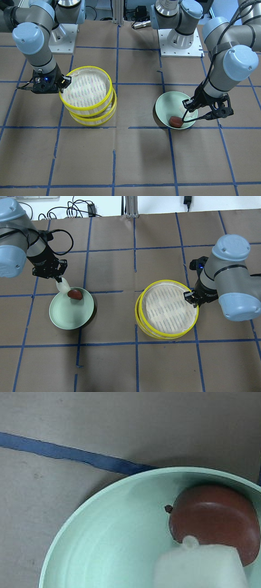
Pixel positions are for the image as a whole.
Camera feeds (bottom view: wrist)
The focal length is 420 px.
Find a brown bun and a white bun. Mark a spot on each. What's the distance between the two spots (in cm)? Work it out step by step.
Brown bun: pixel (215, 520), depth ≈ 26.3 cm
White bun: pixel (204, 586), depth ≈ 17.1 cm
Difference across the image ≈ 2.2 cm
Depth difference = 26.3 − 17.1 = 9.2 cm
Total distance = √(difference across the image² + depth difference²) = √(2.2² + 9.2²) = 9.5 cm
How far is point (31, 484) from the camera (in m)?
0.30
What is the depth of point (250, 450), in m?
0.29
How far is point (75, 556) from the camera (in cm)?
29.9
